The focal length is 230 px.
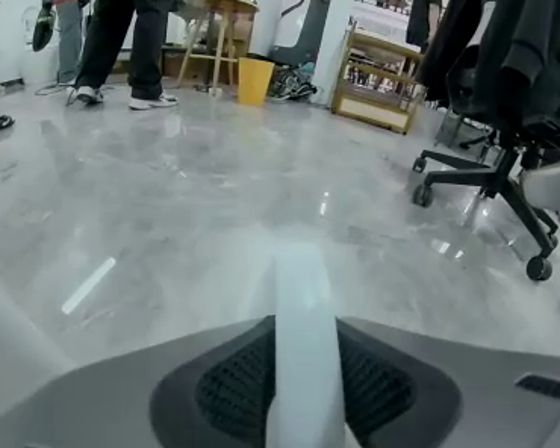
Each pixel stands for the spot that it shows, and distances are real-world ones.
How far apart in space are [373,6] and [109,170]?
8097mm

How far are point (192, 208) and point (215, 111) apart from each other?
2.828 feet

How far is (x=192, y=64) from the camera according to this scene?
2.25 metres

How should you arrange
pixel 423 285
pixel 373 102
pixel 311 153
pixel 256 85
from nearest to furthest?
pixel 423 285, pixel 311 153, pixel 256 85, pixel 373 102

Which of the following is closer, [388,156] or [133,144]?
[133,144]

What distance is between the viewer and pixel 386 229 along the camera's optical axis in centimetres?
45.4

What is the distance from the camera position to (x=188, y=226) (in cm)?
36.0

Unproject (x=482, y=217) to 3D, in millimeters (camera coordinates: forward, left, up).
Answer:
(620, -694, 14)

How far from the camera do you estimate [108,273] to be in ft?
0.85

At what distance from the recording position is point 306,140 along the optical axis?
889 mm

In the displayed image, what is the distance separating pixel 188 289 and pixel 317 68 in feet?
7.75

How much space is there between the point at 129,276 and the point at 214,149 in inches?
18.55

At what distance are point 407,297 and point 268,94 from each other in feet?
6.96

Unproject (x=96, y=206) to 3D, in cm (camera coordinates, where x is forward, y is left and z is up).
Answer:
(35.0, 32.8, 2.6)

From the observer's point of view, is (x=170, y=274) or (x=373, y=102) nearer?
(x=170, y=274)

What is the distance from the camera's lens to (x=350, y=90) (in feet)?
5.50

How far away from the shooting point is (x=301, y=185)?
1.798ft

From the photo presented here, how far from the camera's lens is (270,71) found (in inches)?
49.80

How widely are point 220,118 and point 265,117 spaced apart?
0.27 m

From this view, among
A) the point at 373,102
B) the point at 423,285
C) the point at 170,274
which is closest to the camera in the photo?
the point at 170,274

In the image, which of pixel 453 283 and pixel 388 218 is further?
pixel 388 218

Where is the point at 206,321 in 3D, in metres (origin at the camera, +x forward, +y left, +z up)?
(0.241, 0.082, -0.109)

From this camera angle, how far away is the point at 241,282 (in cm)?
29.4
